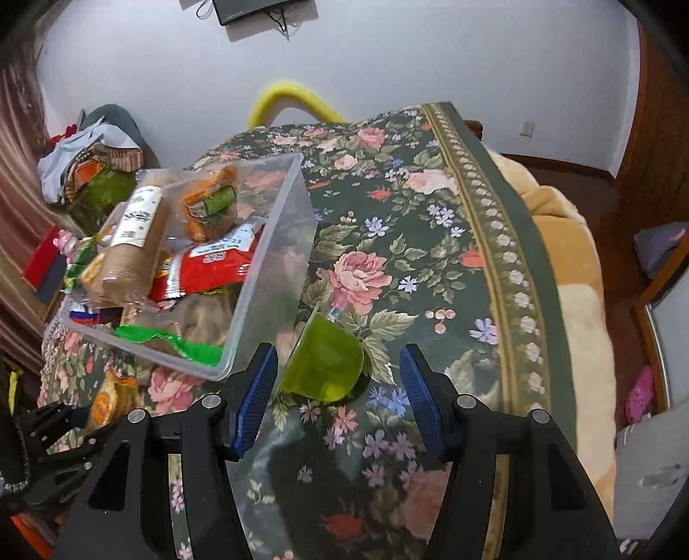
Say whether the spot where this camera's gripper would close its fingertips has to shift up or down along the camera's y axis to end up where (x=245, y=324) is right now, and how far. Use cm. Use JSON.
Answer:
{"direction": "up", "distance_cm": 2.0}

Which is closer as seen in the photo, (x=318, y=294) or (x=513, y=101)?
(x=318, y=294)

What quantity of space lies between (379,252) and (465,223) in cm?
8.0

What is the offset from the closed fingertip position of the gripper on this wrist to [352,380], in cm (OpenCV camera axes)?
(0.8, 1.4, 0.7)

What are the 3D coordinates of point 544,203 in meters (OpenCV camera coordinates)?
(0.194, -0.077, 0.185)

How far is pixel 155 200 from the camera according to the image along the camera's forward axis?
15.1 cm

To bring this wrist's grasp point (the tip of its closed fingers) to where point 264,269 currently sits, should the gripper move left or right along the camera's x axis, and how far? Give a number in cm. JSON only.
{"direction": "left", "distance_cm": 3.7}

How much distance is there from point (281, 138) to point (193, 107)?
1.03 m

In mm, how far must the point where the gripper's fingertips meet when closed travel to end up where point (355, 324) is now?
48

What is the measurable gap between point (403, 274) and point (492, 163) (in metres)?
0.20

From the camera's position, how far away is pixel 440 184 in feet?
0.80

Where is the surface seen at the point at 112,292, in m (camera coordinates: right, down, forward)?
(-0.135, 0.004, 0.119)

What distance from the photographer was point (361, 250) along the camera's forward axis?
8.45 inches

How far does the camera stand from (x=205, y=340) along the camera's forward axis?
0.382 ft

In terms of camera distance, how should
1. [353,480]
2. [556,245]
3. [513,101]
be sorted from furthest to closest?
[513,101], [556,245], [353,480]

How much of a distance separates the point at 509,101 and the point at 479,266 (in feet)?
4.60

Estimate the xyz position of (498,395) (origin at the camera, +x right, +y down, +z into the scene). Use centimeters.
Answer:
(9.0, 6.1, 11.9)

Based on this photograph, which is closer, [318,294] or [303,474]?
[303,474]

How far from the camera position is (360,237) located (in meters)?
0.23

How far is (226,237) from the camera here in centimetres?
15.8

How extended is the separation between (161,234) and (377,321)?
6.23 inches

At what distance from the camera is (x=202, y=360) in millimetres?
106

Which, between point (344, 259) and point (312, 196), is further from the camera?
point (312, 196)

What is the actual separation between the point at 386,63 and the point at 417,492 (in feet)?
4.41

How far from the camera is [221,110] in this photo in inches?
41.61

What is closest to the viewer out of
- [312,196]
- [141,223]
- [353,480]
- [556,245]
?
[353,480]

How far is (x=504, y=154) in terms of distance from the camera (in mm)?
1157
